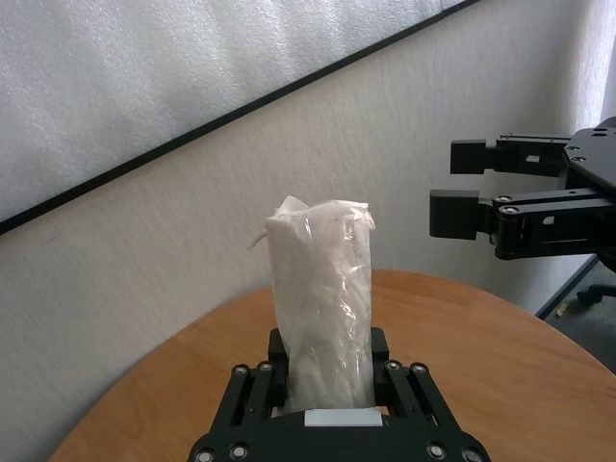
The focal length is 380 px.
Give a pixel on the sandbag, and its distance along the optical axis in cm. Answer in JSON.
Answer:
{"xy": [320, 299], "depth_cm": 14.9}

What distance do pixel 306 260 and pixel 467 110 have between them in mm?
740

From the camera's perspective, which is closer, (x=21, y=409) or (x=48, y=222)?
(x=48, y=222)

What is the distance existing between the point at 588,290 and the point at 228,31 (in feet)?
5.00

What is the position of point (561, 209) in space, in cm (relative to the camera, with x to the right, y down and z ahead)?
(8.4, -0.8, 12.2)

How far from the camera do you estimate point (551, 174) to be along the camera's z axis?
0.643 ft

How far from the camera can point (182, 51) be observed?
1.426 ft

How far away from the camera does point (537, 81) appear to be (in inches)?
33.90

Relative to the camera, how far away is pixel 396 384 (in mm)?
133

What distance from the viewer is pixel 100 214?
455 mm

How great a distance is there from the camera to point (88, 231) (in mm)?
453

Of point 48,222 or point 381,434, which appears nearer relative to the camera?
point 381,434

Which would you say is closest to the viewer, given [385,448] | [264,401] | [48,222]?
[385,448]

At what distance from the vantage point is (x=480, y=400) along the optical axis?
0.33 meters

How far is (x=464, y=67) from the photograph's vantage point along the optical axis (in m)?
0.72

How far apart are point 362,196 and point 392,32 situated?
266mm

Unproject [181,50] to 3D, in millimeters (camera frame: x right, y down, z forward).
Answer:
(-141, -213, 434)

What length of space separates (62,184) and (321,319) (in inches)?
15.14
